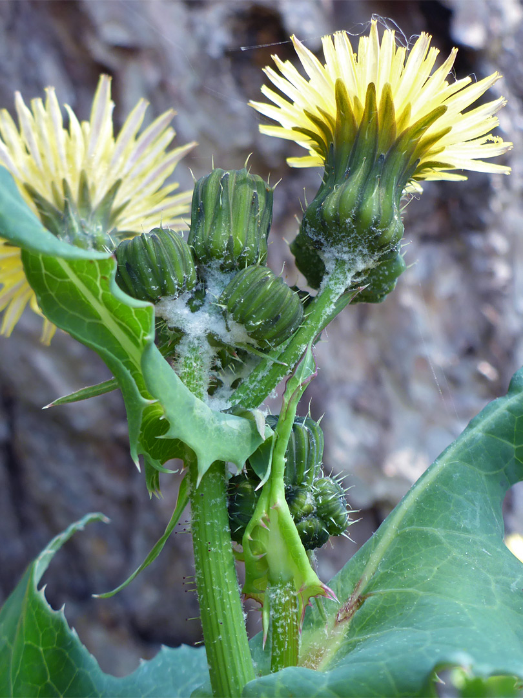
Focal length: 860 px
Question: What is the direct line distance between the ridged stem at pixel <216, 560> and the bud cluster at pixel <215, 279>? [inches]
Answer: 1.0

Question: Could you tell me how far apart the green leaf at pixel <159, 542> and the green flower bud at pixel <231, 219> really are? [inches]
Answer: 1.2

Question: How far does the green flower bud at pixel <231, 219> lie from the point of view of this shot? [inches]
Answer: 3.2

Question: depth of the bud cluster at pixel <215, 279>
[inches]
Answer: 3.2

